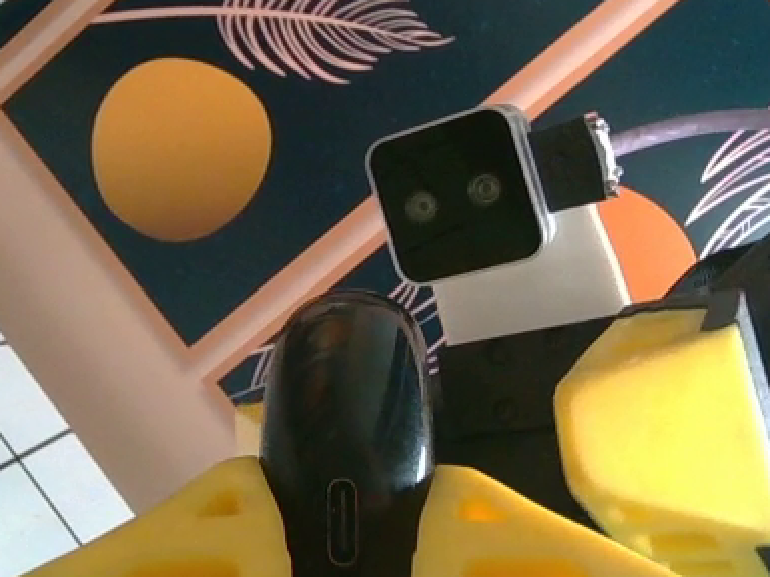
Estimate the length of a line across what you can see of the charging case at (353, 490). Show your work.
Actual size ≈ 1.7 cm
Edge pixels: (271, 490), (428, 490)
Apparent size = 428 - 271 = 157 px
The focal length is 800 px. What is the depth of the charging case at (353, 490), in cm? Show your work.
Distance = focal length * actual size / apparent size = 800 * 1.7 / 157 = 8.7 cm
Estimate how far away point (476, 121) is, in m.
0.206
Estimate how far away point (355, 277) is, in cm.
74.7
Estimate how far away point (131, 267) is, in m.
0.774
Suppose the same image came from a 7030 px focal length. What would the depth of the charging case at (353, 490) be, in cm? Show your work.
Distance = focal length * actual size / apparent size = 7030 * 1.7 / 157 = 76.1 cm
